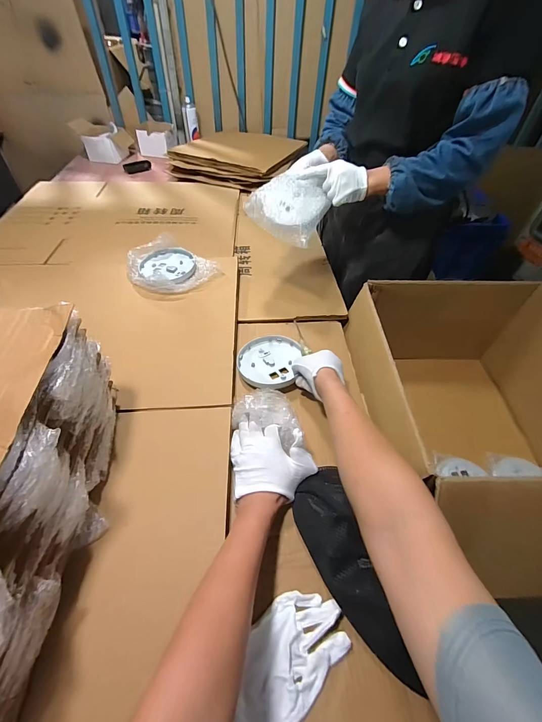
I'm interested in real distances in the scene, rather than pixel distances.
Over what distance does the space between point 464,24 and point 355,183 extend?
0.906ft

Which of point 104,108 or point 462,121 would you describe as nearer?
point 462,121

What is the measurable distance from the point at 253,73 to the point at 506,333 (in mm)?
1400

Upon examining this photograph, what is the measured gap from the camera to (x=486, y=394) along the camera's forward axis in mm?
880

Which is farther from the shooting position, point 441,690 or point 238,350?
point 238,350

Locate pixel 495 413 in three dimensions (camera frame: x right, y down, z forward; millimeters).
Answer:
(610, 143, 854)

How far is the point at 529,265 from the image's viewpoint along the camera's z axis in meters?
1.488

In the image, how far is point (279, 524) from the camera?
456mm

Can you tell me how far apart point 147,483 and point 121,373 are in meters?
0.220

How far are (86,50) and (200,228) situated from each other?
998mm

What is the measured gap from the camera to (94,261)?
2.733ft

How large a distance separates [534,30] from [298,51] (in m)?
1.089

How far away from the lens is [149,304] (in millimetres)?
706

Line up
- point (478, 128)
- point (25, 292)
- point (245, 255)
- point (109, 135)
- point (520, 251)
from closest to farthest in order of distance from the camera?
point (478, 128) → point (25, 292) → point (245, 255) → point (109, 135) → point (520, 251)

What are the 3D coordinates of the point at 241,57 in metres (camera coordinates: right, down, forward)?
(-0.119, -1.222, 1.265)

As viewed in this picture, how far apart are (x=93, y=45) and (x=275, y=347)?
147.8 cm

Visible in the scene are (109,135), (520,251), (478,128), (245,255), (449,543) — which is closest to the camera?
(449,543)

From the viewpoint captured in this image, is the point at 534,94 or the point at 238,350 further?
the point at 534,94

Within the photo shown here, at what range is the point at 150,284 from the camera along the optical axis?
0.718 metres

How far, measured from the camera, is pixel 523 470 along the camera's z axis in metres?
0.694

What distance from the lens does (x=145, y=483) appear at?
1.593ft

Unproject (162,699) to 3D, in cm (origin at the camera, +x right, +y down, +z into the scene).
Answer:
(-7.9, 24.6, 22.9)

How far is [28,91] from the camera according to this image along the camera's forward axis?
129.9 centimetres
